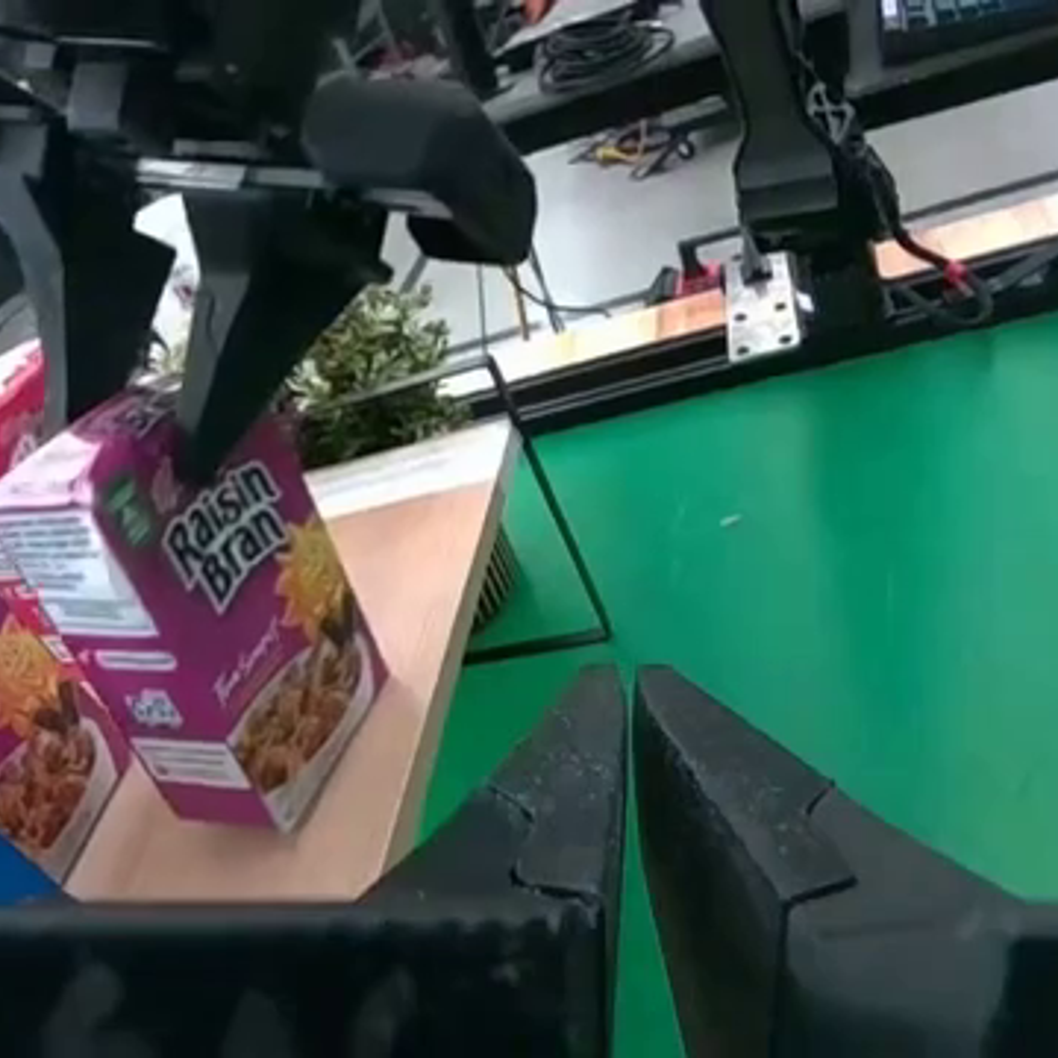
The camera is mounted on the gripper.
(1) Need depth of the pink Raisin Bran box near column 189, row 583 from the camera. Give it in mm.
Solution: Looks like 250 mm.
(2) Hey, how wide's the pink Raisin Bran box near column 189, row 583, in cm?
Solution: 7.9 cm, roughly.
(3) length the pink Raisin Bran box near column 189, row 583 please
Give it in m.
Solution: 0.130 m, roughly.
